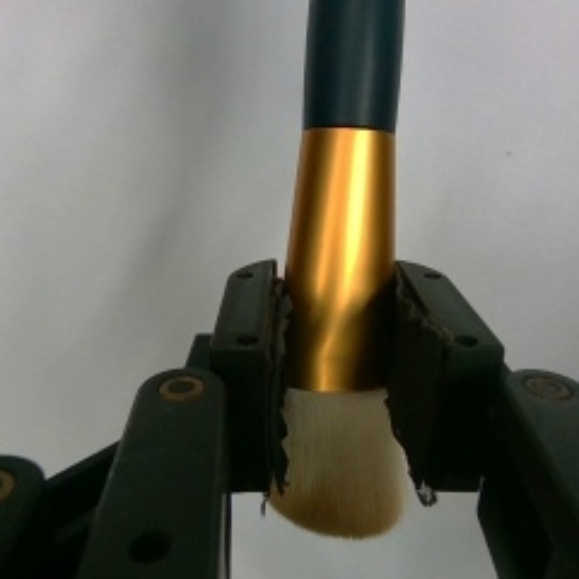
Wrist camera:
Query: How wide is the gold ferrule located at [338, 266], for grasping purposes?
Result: It's about 0.8 in across.
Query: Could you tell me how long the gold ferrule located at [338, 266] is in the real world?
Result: Maybe 1.9 in.
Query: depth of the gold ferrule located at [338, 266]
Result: Roughly 3.8 in from the viewpoint.
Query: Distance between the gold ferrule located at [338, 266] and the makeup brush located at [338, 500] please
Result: 1.7 in or so.
